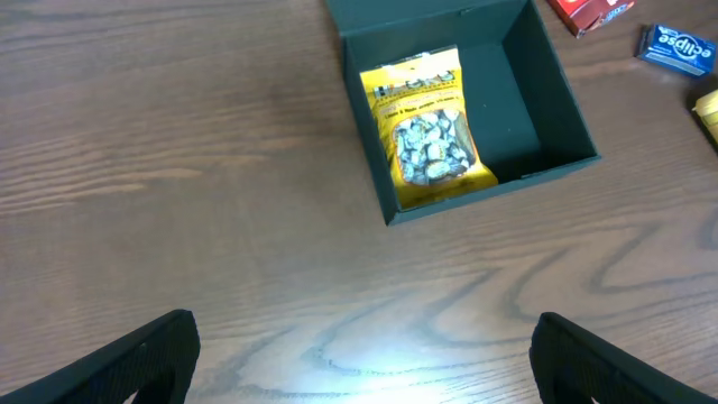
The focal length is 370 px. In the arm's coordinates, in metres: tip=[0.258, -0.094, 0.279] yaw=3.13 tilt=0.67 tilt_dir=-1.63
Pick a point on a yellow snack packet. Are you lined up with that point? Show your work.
Yellow snack packet: at (426, 128)
Where the gripper would land if lowered vertically: (348, 294)
Error right in the image ≈ 0.078 m
Error up in the image ≈ 0.169 m
Image right, in the arm's axes = (cos(yaw), sin(yaw)) = (cos(3.13), sin(3.13)) = (-1.000, 0.012)
Image up, in the arm's axes = (-sin(yaw), cos(yaw)) = (-0.012, -1.000)
Move = error right · image right + error up · image up = 0.078 · (-1.000, 0.012) + 0.169 · (-0.012, -1.000) = (-0.080, -0.168) m
Goal = tip + move = (0.258, -0.094) + (-0.080, -0.168) = (0.178, -0.262) m
Distance to move = √((-0.080)² + (-0.168)²) = 0.186 m
Lined up (within 0.02 m)? 0.186 ≥ 0.02, so no
